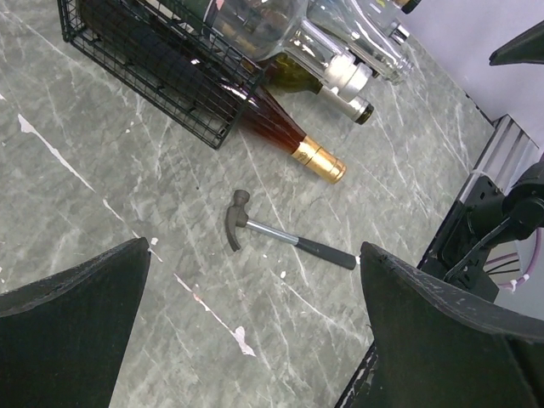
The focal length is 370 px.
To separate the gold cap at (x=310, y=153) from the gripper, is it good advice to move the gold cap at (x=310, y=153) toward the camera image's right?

yes

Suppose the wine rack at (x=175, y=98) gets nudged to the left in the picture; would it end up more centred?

no

